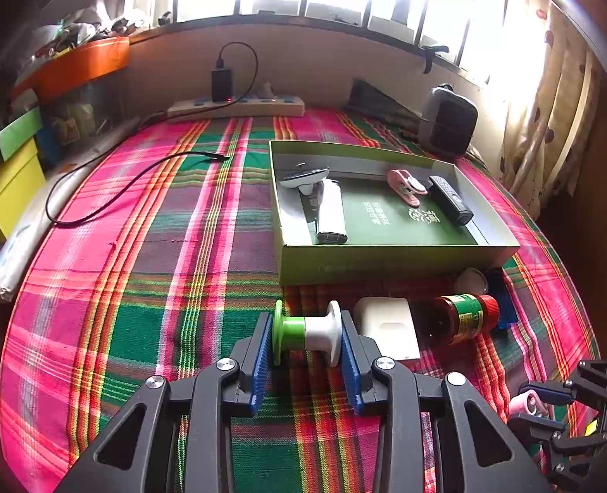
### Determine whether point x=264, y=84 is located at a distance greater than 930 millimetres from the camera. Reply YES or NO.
NO

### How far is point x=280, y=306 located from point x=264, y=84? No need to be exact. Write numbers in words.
four hundred fifty-two millimetres

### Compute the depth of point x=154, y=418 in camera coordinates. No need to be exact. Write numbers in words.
forty-six millimetres

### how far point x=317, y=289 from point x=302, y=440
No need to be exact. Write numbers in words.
ninety-two millimetres

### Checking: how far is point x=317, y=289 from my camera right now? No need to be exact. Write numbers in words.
one hundred fifty millimetres

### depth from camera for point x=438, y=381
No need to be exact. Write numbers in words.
sixty-eight millimetres

